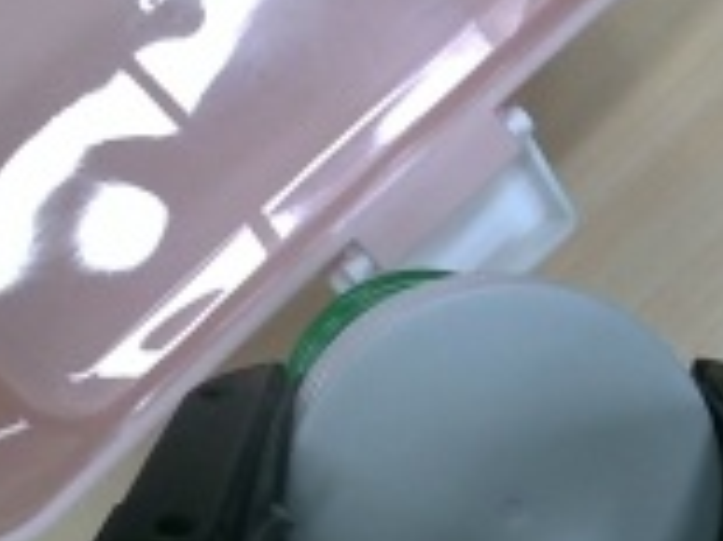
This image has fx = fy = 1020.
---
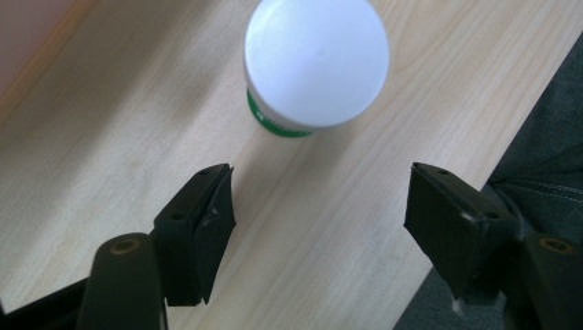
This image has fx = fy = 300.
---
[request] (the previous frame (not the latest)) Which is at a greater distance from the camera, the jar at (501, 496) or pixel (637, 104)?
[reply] Pixel (637, 104)
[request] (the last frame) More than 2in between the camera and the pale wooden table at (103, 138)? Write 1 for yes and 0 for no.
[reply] 1
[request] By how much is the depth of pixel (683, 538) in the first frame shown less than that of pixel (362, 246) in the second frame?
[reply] 2.1in
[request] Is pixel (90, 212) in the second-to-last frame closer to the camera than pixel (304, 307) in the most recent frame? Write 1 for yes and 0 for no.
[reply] 0
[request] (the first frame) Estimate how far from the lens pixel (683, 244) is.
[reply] 12.3in
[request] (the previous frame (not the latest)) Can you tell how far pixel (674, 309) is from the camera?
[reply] 12.3in
